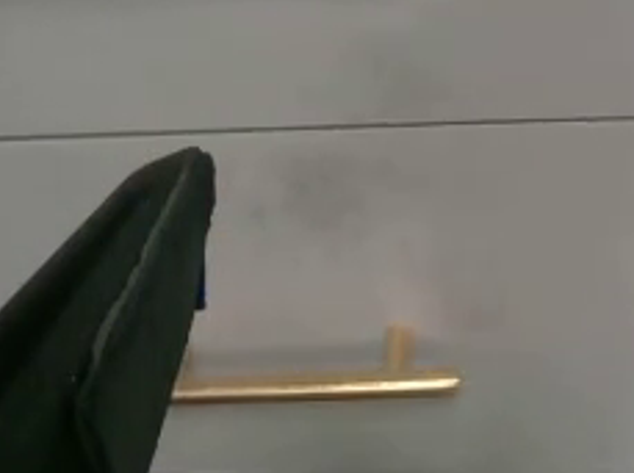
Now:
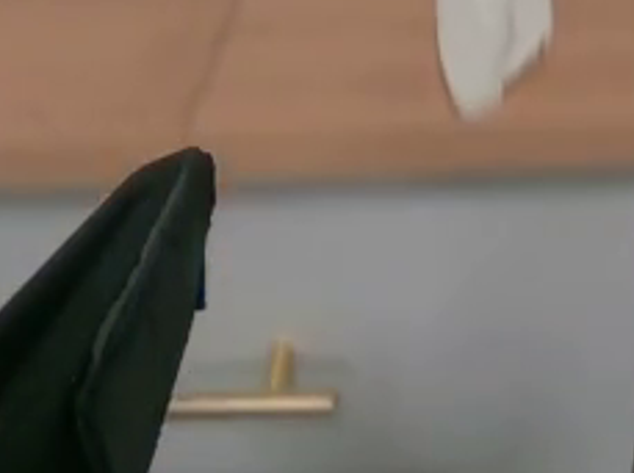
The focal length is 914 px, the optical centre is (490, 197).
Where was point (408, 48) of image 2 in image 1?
out of view
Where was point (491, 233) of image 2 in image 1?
out of view
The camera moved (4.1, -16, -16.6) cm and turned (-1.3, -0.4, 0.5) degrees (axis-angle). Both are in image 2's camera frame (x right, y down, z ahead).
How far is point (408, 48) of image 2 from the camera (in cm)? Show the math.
Match in image 1: out of view, so can't triangulate
Estimated depth ≈ 31.5 cm
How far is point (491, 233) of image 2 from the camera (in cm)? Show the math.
Match in image 1: out of view, so can't triangulate
Estimated depth ≈ 35.5 cm
